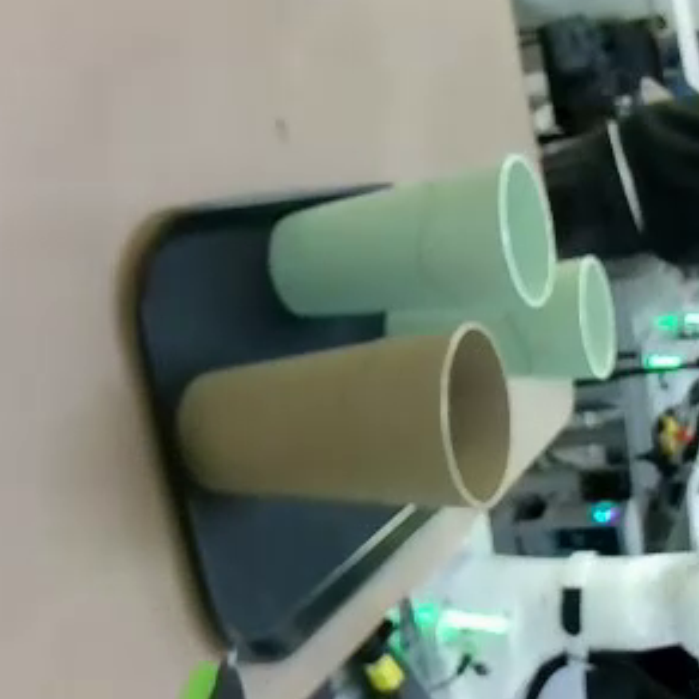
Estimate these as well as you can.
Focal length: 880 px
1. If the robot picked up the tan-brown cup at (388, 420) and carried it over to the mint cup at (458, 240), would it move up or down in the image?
up
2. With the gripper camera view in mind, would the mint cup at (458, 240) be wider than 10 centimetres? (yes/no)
no
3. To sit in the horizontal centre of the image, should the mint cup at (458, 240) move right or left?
left
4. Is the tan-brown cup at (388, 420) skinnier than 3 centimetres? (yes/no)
no
